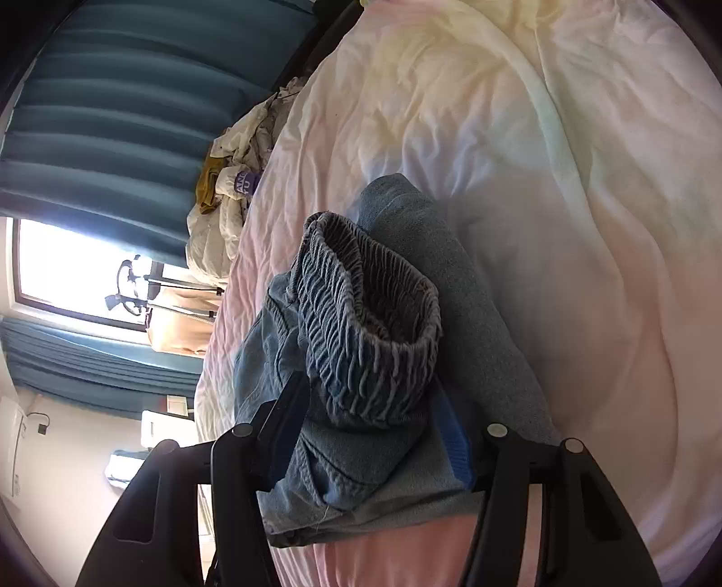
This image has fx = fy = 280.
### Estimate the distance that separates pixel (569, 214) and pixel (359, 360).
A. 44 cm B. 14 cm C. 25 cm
B

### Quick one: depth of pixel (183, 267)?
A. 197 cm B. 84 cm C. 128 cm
C

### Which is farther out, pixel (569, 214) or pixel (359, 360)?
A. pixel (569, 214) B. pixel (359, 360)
A

